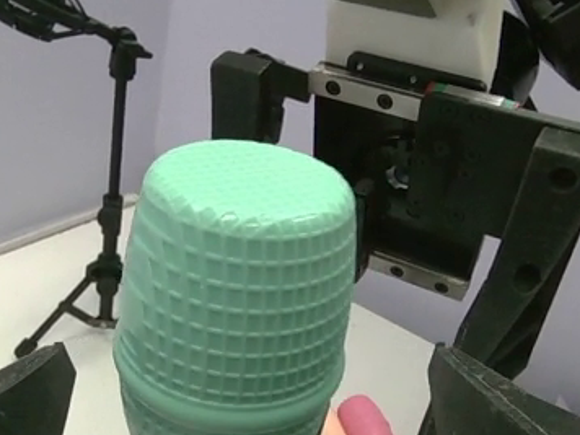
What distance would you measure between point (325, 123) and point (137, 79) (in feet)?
2.323

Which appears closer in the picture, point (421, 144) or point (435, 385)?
point (435, 385)

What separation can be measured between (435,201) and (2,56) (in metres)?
0.619

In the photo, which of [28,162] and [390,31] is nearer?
[390,31]

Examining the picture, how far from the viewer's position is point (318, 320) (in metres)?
0.104

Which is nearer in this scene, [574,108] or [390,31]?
[390,31]

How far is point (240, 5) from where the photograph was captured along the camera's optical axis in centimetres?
85.3

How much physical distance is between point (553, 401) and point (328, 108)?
67.6cm

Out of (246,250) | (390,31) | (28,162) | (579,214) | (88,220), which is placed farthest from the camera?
(88,220)

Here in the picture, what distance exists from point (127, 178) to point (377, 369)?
1.575 ft

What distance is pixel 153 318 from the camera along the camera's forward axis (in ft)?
0.334

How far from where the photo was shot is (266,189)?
0.337 ft

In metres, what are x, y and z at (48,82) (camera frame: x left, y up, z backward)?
(0.288, 0.160, -0.771)

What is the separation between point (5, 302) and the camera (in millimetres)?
686

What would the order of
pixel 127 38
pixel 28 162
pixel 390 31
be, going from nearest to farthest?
1. pixel 390 31
2. pixel 127 38
3. pixel 28 162

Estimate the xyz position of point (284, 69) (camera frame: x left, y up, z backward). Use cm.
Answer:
(0.2, 5.2, -23.2)

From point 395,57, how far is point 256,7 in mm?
658

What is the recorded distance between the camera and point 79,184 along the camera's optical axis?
87.9cm

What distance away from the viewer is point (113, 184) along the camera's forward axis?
23.15 inches

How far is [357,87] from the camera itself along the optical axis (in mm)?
227

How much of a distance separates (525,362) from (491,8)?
0.416 feet

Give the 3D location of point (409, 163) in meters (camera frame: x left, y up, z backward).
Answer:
(-0.046, 0.020, -0.249)

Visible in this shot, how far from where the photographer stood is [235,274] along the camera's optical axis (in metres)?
0.096
